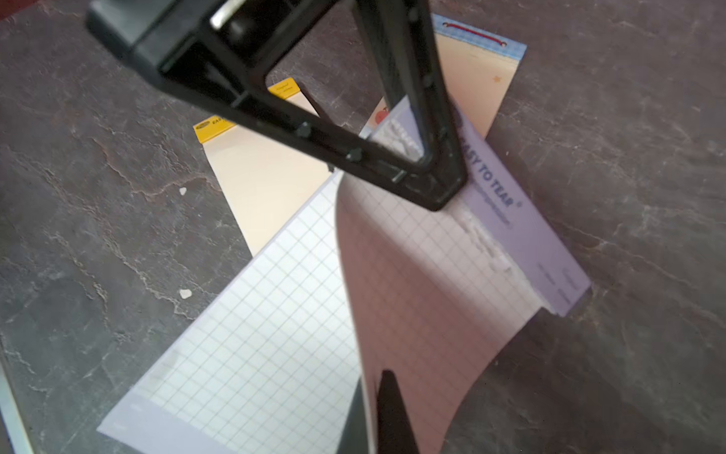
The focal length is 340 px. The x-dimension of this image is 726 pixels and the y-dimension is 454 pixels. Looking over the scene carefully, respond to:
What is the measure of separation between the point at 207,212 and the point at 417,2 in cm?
23.9

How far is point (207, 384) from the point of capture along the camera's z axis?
0.373 feet

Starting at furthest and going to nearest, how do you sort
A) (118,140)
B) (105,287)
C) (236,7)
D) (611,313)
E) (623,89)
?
(118,140)
(623,89)
(105,287)
(611,313)
(236,7)

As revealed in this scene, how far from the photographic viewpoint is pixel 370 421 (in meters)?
0.077

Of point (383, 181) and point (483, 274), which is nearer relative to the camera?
point (383, 181)

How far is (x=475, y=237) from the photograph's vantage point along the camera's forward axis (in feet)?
0.366

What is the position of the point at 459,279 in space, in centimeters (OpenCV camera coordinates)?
(3.3, 1.6, 11.6)

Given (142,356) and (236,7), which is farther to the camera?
(142,356)

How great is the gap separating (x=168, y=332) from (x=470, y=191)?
0.742 ft

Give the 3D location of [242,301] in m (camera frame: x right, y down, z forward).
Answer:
(-0.038, 0.021, 0.109)

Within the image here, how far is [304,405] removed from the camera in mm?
116

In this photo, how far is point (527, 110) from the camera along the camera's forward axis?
0.277 meters

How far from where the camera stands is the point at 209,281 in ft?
0.817

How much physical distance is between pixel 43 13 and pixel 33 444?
41.2 centimetres

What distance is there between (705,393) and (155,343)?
0.340 m

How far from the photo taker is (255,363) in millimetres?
113

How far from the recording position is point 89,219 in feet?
0.902

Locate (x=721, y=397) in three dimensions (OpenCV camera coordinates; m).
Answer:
(0.206, 0.091, 0.196)

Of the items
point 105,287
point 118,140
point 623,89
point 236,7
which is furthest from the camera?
point 118,140

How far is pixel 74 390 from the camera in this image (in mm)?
230

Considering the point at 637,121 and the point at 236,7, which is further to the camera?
the point at 637,121

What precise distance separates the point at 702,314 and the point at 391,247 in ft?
0.767
